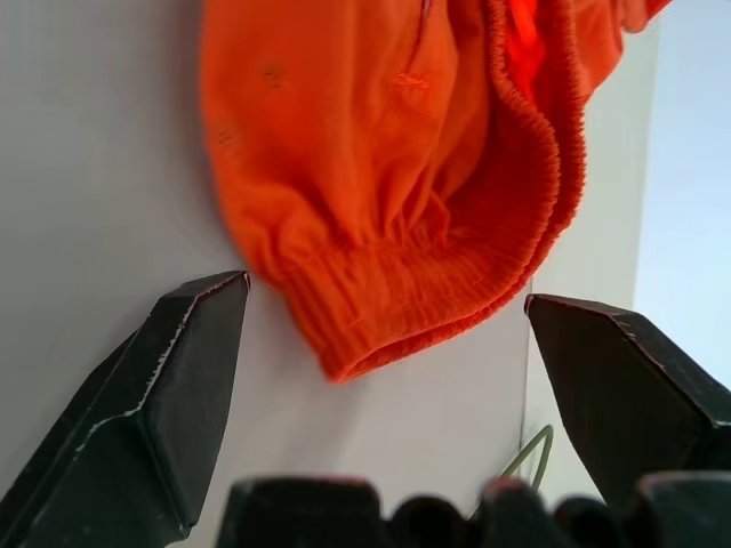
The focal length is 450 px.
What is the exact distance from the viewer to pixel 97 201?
3.17 inches

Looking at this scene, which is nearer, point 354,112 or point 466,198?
point 354,112

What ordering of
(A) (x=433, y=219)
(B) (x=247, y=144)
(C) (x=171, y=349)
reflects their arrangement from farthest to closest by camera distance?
(A) (x=433, y=219)
(B) (x=247, y=144)
(C) (x=171, y=349)

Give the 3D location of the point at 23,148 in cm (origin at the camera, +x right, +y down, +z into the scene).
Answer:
(-5.4, -2.0, 7.2)

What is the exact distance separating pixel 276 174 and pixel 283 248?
0.73 inches

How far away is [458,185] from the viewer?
0.147 metres

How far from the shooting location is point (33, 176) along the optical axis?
0.240ft

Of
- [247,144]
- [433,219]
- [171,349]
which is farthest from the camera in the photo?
[433,219]

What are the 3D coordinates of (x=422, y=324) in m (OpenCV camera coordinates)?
(0.016, 0.013, 0.115)

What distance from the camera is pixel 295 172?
0.096 m

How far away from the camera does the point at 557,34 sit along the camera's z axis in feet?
0.498

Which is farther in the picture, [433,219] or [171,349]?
[433,219]

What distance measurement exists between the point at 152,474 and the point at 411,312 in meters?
0.070

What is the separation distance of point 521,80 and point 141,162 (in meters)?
0.126

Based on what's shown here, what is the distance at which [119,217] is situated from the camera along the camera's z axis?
0.275 feet

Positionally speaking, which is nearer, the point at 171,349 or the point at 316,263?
the point at 171,349

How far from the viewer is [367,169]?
0.107 meters

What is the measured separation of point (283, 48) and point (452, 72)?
0.057m

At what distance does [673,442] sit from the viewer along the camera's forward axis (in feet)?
0.200

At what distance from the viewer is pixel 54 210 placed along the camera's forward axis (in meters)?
0.076

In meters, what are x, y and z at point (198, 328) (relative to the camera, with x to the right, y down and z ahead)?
(-0.025, 0.009, 0.070)

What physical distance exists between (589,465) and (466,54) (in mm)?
117

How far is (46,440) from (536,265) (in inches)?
4.90
